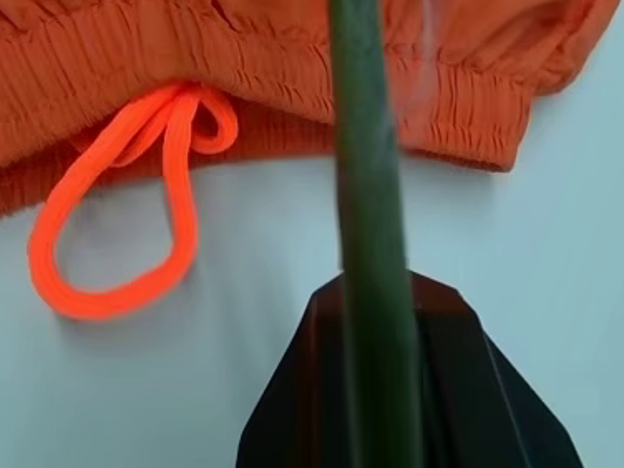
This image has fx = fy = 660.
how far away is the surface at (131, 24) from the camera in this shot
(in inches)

about 5in

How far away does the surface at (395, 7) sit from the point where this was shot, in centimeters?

about 16cm

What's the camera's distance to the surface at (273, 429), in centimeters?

about 7cm

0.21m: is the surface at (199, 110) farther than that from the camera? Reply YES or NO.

NO

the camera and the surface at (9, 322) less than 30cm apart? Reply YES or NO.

YES

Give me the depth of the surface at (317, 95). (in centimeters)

about 15cm

